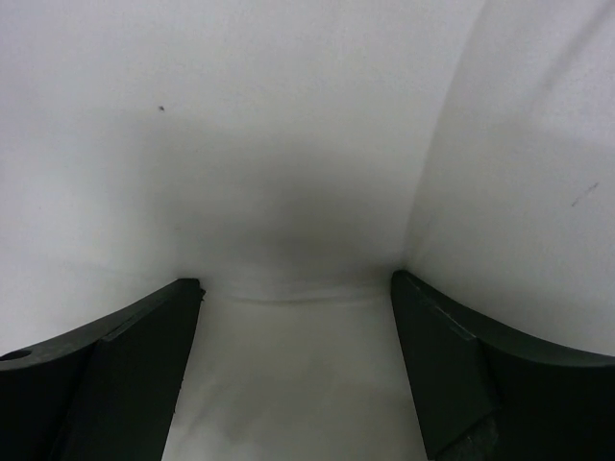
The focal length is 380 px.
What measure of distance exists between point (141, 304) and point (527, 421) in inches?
3.81

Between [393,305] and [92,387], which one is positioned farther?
[393,305]

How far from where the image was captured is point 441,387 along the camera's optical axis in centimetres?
9.6

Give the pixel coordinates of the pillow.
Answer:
(288,143)

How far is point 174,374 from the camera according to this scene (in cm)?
12.1

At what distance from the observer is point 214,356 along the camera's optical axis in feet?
0.467

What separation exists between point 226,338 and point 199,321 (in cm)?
1.2

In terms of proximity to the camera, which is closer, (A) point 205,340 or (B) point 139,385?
(B) point 139,385

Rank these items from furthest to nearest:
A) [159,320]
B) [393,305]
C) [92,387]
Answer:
[393,305] > [159,320] > [92,387]

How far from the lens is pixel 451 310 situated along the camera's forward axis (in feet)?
0.330

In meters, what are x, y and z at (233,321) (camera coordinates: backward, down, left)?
(-0.143, 0.033, 0.029)

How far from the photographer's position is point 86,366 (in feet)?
0.243

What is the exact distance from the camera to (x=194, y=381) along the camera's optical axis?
142mm

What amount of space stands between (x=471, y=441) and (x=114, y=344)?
80mm

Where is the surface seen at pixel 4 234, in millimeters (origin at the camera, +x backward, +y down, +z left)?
(-131, 1, 106)

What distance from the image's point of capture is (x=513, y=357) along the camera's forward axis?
6.4cm

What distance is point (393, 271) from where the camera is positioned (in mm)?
143
